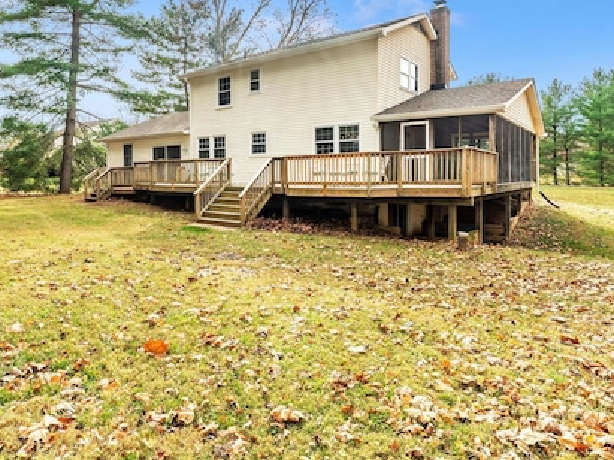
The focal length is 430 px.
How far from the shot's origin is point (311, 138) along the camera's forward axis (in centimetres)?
1562

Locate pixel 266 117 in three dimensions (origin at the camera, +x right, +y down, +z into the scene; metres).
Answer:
(-1.64, -4.56, 16.52)

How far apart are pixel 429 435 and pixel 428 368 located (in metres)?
1.10

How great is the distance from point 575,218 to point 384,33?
12481 millimetres

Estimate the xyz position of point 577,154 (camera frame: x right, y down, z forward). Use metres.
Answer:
(24.70, -7.19, 40.26)

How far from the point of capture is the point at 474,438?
355 centimetres

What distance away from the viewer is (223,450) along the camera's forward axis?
3.29 metres

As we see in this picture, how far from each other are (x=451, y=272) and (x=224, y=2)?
24283 millimetres

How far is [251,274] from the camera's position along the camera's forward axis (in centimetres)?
777

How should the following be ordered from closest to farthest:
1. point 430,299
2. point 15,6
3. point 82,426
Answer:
point 82,426 → point 430,299 → point 15,6

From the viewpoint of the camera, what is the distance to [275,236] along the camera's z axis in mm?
11642

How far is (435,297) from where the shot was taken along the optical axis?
698cm

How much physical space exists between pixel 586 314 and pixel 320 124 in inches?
423

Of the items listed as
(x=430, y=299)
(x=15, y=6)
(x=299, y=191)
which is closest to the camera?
(x=430, y=299)

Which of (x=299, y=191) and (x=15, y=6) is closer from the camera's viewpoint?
(x=299, y=191)

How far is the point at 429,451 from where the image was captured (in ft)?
11.1

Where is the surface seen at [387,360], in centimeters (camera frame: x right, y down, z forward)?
(82, 132, 470)

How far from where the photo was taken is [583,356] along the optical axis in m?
5.13

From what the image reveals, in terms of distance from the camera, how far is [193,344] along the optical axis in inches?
191

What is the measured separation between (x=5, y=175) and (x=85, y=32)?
870cm

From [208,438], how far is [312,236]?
886cm

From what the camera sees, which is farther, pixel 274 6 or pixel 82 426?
pixel 274 6
